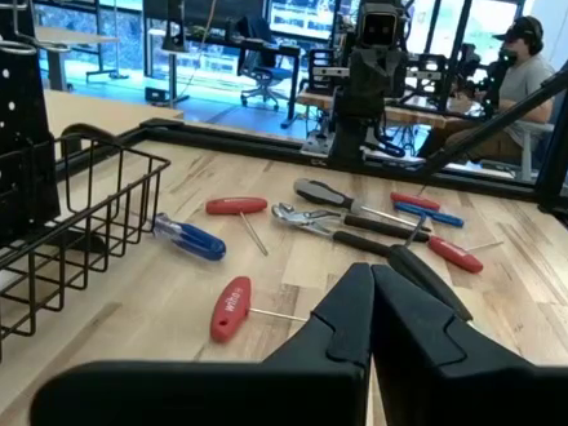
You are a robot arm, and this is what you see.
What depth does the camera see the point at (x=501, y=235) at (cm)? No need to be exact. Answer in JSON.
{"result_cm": 47}
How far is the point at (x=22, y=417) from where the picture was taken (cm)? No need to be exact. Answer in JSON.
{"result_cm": 24}
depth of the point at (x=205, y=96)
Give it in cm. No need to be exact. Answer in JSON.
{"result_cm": 395}
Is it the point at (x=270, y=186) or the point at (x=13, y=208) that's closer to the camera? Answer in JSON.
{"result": "point at (x=13, y=208)"}
